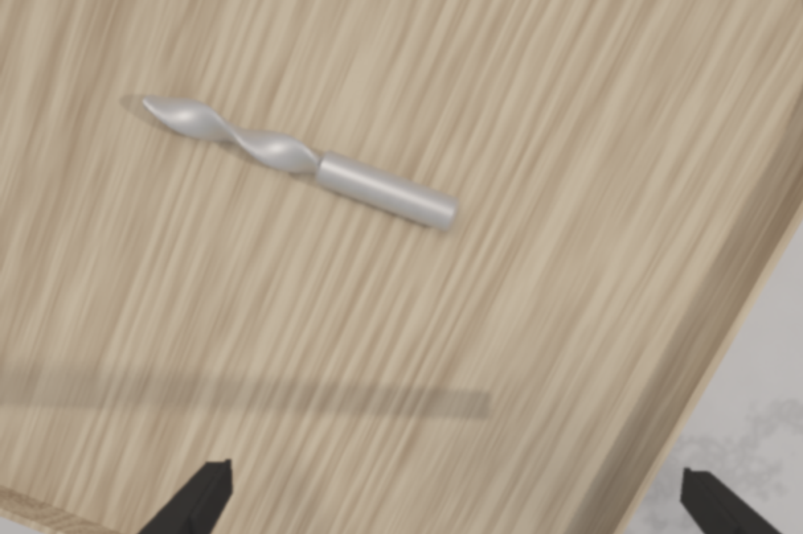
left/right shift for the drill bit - left by 4 cm
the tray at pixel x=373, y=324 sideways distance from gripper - left by 2 cm
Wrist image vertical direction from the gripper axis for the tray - up
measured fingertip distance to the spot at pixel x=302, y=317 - 6 cm
